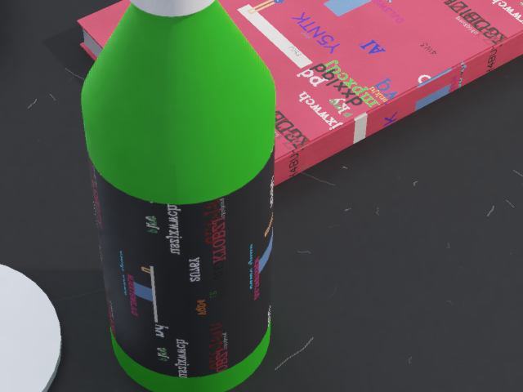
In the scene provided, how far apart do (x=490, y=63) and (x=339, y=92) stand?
84 mm

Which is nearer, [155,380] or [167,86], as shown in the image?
[167,86]

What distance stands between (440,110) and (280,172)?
0.091 metres

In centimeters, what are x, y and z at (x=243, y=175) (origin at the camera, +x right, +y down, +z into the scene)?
(-0.6, -0.7, 44.0)

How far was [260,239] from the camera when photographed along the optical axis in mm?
476

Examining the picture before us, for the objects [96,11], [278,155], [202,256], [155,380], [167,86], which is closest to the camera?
[167,86]

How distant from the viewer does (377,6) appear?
2.170ft

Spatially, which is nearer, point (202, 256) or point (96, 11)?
point (202, 256)

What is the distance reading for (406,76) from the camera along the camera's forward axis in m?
0.627

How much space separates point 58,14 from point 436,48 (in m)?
0.195

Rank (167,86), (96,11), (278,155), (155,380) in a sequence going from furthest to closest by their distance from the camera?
1. (96,11)
2. (278,155)
3. (155,380)
4. (167,86)

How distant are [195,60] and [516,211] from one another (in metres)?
0.231

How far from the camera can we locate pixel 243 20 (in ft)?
2.143

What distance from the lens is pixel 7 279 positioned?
56.0 centimetres

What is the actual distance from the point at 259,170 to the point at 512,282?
0.167m

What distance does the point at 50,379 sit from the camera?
527 mm

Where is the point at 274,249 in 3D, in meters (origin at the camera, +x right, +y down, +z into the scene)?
(0.006, 0.023, 0.577)

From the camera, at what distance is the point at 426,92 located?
63.1 centimetres

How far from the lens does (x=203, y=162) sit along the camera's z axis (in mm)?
425

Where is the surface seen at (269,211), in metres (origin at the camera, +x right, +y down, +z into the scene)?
(0.003, 0.006, 0.475)

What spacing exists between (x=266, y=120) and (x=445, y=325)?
0.158 meters

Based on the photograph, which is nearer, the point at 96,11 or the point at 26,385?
the point at 26,385

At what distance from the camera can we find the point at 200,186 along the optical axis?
433 millimetres
